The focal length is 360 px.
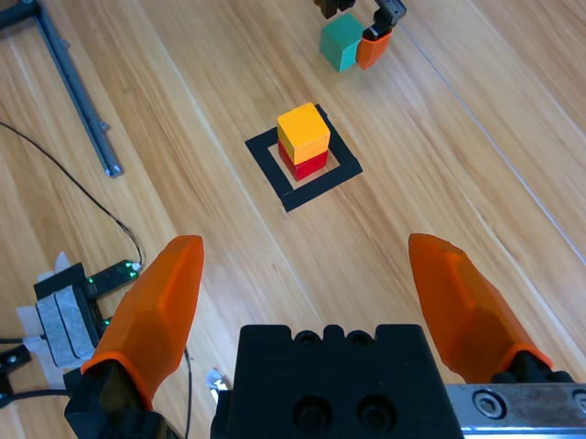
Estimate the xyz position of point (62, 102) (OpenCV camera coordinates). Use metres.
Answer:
(-0.287, -0.155, 0.443)

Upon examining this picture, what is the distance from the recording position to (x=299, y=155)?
0.364m

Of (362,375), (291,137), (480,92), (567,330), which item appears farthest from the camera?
(480,92)

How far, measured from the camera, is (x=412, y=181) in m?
0.417

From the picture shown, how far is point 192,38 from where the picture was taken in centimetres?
46.4

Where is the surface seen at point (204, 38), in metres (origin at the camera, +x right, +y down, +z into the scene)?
(-0.115, -0.245, 0.464)

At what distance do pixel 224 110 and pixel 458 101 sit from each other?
0.946 feet

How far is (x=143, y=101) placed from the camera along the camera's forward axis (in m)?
0.444

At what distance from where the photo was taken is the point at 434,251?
126 millimetres

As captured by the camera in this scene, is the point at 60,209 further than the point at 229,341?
Yes

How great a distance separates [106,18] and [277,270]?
406 millimetres

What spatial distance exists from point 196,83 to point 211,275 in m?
0.242

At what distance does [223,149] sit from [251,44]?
0.494ft

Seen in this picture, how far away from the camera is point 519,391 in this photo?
76mm

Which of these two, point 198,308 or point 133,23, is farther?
point 133,23

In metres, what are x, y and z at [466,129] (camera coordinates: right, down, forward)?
(0.210, -0.118, 0.431)

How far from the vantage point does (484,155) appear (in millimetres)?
423

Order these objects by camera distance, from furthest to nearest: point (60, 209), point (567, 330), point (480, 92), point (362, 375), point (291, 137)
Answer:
point (480, 92)
point (60, 209)
point (567, 330)
point (291, 137)
point (362, 375)

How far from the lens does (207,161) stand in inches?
16.70

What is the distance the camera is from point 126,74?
452 millimetres

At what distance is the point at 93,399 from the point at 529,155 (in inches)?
19.31

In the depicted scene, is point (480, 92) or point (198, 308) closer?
point (198, 308)

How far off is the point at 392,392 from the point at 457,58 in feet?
1.628
